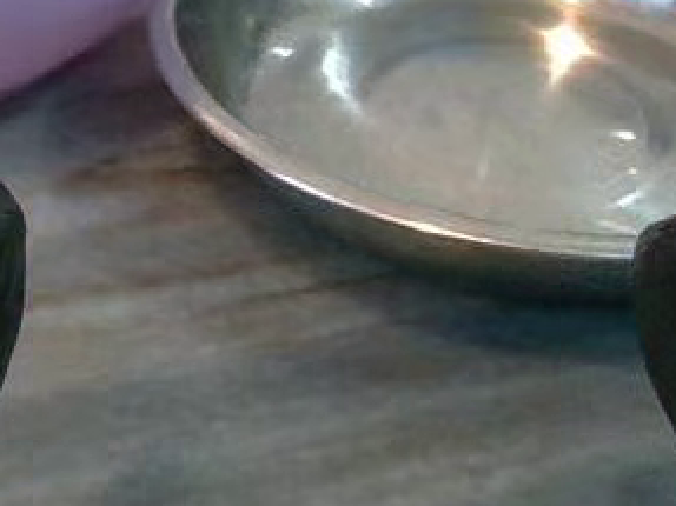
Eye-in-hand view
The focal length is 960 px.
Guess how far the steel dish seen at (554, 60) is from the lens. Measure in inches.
I'd say 8.9 inches.
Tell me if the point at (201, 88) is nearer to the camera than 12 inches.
yes
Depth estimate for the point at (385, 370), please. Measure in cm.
The depth is 15.9 centimeters.
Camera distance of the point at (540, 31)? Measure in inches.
9.1 inches.
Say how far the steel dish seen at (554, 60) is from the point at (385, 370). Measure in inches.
About 4.0 inches apart.
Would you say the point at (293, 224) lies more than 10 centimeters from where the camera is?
yes
